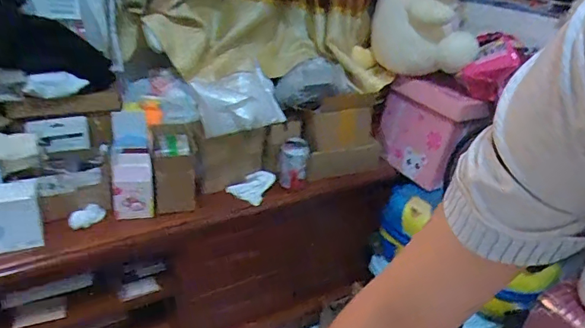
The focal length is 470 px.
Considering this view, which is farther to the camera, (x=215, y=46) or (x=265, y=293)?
(x=265, y=293)

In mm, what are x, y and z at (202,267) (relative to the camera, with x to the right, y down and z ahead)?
(-215, 247, 1112)

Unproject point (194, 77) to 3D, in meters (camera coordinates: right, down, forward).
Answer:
(-0.227, -0.203, 1.092)

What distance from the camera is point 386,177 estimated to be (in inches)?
49.64

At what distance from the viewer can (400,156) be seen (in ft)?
4.088

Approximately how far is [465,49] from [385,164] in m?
0.362

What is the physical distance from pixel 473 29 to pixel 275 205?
691 millimetres

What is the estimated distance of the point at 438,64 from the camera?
120.9 cm

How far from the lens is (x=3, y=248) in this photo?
2.739 feet

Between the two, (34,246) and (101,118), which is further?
(101,118)

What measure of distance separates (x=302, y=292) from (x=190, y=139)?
2.009 ft

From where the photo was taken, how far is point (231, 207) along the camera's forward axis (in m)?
1.050

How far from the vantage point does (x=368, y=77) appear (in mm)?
1205

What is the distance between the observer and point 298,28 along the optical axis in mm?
1188

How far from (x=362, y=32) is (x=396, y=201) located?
17.91 inches

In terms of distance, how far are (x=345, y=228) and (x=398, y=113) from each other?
0.345 metres

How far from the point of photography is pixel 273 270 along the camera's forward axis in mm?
1243

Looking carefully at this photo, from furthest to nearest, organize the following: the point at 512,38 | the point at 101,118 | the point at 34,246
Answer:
the point at 512,38, the point at 101,118, the point at 34,246

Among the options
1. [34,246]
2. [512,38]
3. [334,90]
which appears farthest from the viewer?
[512,38]

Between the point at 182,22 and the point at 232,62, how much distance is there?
0.229 meters

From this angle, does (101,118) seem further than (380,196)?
No

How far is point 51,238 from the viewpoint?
0.876 m

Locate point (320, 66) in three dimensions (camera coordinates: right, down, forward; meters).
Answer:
(0.068, -0.234, 1.123)
